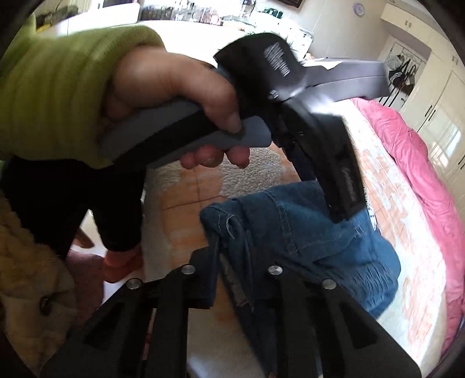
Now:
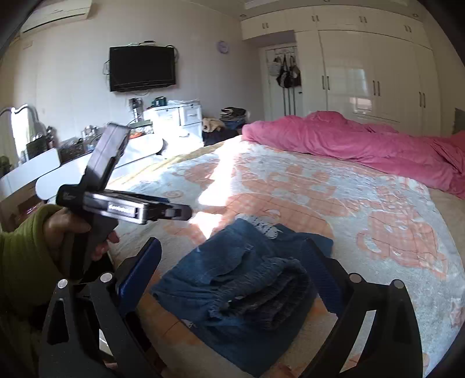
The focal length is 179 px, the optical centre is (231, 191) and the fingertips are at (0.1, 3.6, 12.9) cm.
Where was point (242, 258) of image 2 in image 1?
[349, 242]
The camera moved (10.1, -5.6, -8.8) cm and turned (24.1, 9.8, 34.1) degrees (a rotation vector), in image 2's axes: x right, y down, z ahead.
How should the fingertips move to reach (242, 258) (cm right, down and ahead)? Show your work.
Same point in image 1: (349, 242)
Lens distortion: too large to triangulate
Estimated depth ≈ 22.0 cm
Right of the camera ≈ 1.5 cm
Down from the camera ≈ 8.7 cm
Offset = (right, down, depth) - fingertips = (1.5, 8.7, 22.0) - (0.1, 3.6, 12.9) = (1.4, 5.1, 9.1) cm
Is that point where the fingertips would close? no
